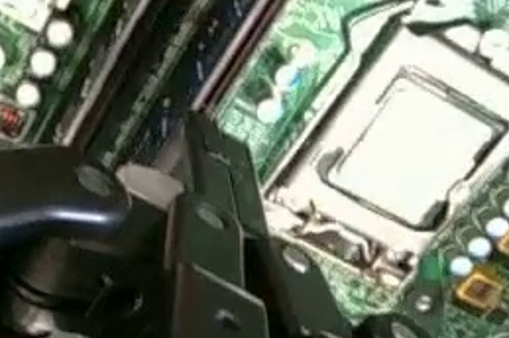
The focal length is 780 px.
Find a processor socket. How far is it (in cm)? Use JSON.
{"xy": [403, 140], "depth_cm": 20.2}
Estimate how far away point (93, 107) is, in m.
0.188
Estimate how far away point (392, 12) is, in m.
0.188
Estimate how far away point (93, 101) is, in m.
0.185
